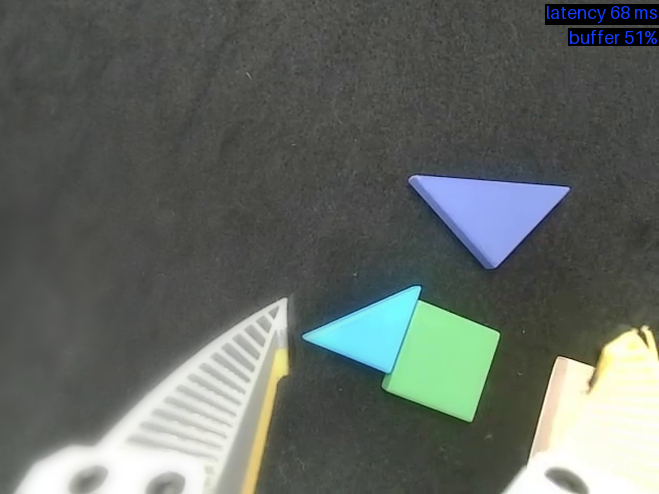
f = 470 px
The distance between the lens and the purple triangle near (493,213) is 18cm.
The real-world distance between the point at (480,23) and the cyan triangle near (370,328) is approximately 13cm.
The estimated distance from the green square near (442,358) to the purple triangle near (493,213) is 6cm.
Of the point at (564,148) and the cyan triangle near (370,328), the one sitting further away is the point at (564,148).
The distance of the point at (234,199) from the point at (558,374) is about 14cm.
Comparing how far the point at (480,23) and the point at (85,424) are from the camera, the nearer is the point at (85,424).
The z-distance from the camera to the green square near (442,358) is 17cm.
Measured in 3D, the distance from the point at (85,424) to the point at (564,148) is 21cm.
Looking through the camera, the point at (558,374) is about 18cm away.
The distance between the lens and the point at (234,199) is 17cm.
